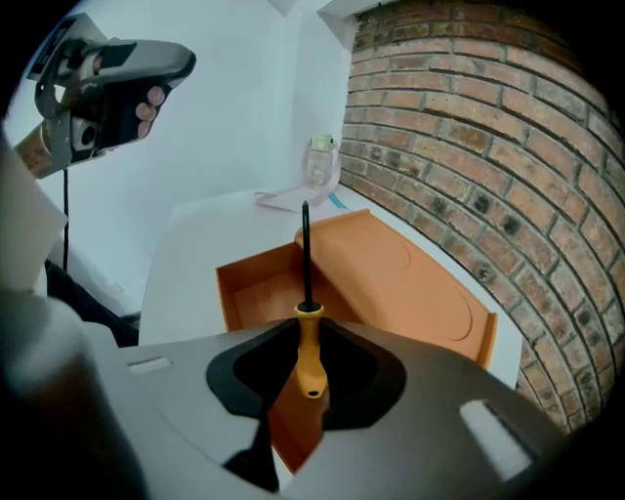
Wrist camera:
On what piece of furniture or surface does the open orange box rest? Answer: On a white tabletop.
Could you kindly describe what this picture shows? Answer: The picture is a wide-angle view from a gripper grasping a yellow-handled tool with a dark shaft over a white table bearing an open orange box, with a brick wall to the right and a hand holding a grey and black device at the upper left.
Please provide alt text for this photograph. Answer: A gripper holds a screwdriver upright above an open orange box on a white table beside a brick wall.
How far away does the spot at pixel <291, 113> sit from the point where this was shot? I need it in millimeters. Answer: 381 millimeters
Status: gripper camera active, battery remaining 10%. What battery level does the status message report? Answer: The status message reports a remaining battery level of 10%.
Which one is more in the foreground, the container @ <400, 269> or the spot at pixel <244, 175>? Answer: the container @ <400, 269>
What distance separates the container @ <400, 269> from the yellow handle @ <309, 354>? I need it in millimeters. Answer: 131 millimeters
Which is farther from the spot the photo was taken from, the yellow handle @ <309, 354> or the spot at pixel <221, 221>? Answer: the spot at pixel <221, 221>
